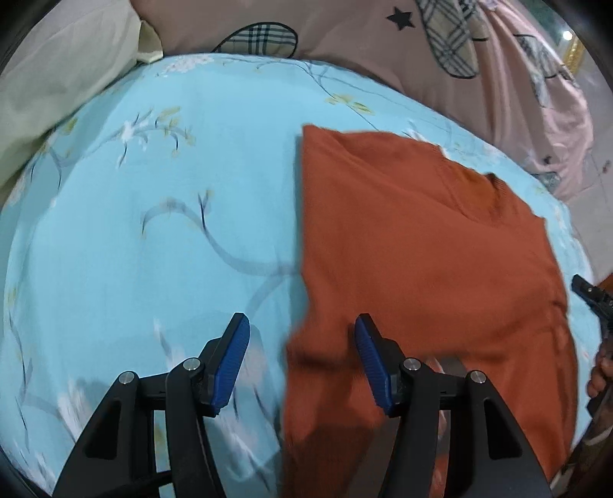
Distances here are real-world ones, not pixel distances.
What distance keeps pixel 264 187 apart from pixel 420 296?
13.7 cm

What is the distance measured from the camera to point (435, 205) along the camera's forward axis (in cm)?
19.7

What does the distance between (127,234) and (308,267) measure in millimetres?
126

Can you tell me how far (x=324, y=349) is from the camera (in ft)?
0.372

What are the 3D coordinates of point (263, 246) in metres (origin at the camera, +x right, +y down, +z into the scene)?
(-0.024, -0.006, 0.150)

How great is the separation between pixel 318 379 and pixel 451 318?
9.8 cm

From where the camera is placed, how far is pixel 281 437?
9.7 cm

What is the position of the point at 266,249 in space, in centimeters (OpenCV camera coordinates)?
(-2.2, -0.5, 15.0)

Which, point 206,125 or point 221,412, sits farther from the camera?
point 206,125

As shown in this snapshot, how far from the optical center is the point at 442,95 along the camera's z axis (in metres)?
0.298

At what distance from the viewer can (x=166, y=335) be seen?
10.9cm

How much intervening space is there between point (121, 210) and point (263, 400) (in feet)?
0.525

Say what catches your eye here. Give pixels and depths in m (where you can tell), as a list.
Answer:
- cream pillow (57, 76)
- blue sheet (153, 230): 0.136 m
- orange sweater (421, 268): 0.149 m

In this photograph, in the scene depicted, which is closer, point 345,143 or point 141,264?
point 141,264

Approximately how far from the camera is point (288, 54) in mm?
278

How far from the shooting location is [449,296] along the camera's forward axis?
5.60 inches

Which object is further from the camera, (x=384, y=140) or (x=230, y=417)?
(x=384, y=140)

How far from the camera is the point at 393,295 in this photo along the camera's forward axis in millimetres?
136
